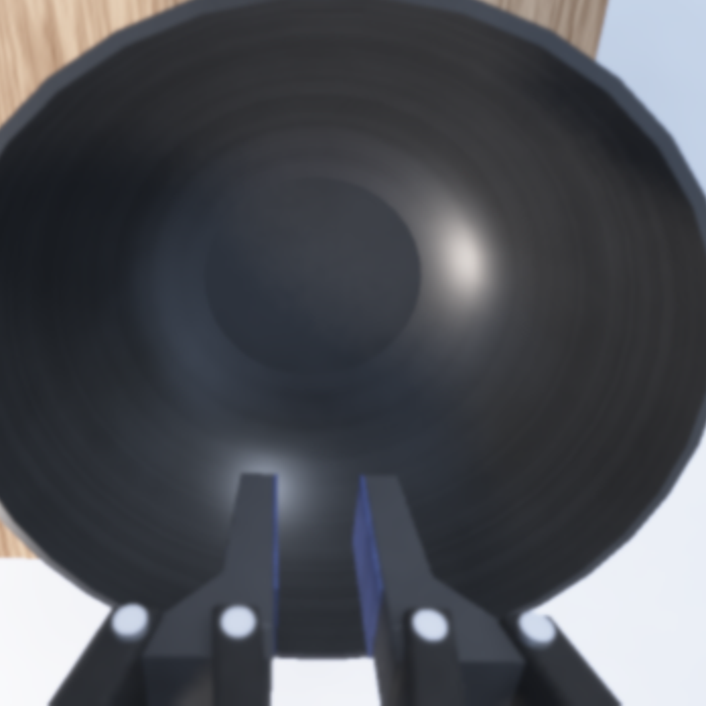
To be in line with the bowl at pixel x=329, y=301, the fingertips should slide 0.4 inches right.
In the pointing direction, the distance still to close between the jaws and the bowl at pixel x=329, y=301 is 4.4 inches.
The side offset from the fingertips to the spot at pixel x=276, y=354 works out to 0.3 inches left.
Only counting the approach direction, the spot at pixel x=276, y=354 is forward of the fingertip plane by 4.4 inches.
